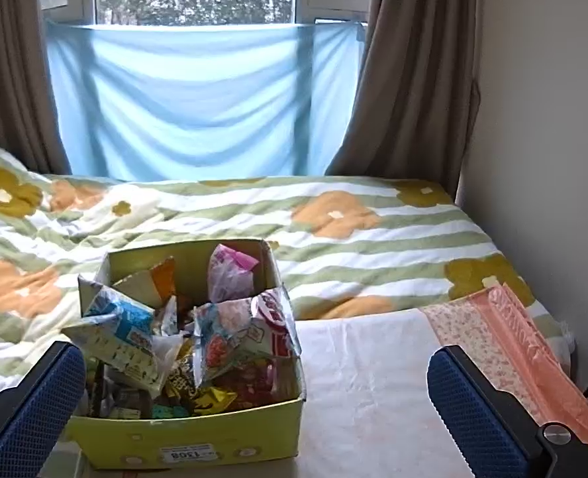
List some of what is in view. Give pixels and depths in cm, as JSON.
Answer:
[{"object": "cloth-covered table", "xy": [363, 475], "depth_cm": 44.0}, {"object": "yellow-green snack box", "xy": [191, 437], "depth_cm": 39.1}, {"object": "bed", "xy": [324, 237], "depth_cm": 130.9}]

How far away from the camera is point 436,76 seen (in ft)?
5.094

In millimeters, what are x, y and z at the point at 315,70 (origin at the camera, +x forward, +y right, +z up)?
(1624, 100, 710)

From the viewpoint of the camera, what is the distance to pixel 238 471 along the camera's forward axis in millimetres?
436

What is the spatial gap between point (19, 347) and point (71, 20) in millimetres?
1349

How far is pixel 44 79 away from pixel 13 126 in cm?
23.2

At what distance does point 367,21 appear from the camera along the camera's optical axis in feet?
5.046

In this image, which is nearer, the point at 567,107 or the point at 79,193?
the point at 567,107

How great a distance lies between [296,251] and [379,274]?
0.260 meters

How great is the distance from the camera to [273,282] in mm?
575

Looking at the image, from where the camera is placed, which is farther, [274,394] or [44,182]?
[44,182]

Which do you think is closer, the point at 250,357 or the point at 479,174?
the point at 250,357

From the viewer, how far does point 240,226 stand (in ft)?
4.386

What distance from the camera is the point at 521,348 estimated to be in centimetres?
60.5

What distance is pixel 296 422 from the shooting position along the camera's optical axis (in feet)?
1.344

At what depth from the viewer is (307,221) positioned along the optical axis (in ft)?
4.555

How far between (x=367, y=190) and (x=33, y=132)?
54.56 inches

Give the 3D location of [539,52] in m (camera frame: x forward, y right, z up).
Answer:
(1.043, 0.808, 0.590)
